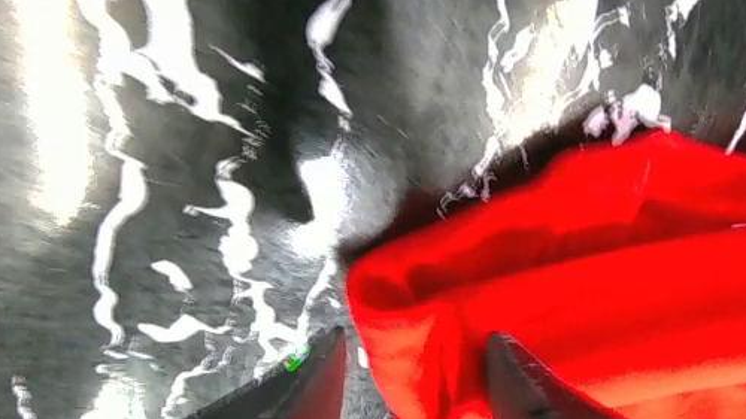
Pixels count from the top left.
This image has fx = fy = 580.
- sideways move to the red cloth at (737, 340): Right by 8.7 centimeters.
